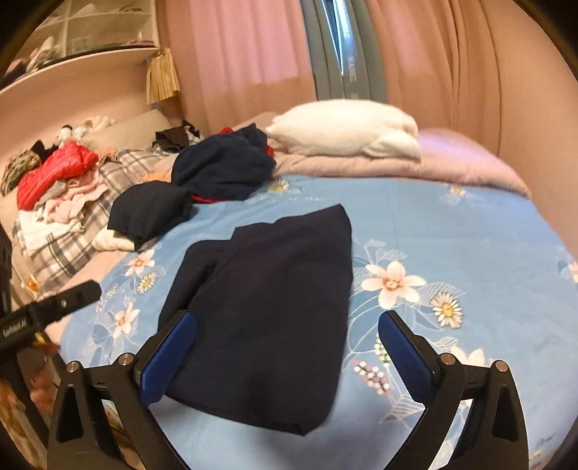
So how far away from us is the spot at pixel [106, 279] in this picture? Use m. The depth is 0.474 metres.
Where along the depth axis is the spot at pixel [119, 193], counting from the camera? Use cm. Somewhere near 71.3 centimetres.
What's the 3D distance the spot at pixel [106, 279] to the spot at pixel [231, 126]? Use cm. Around 131.9 centimetres.
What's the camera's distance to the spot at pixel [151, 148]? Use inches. 41.5 inches.
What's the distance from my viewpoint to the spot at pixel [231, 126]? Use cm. Around 137.7 centimetres.
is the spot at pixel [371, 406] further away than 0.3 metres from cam no
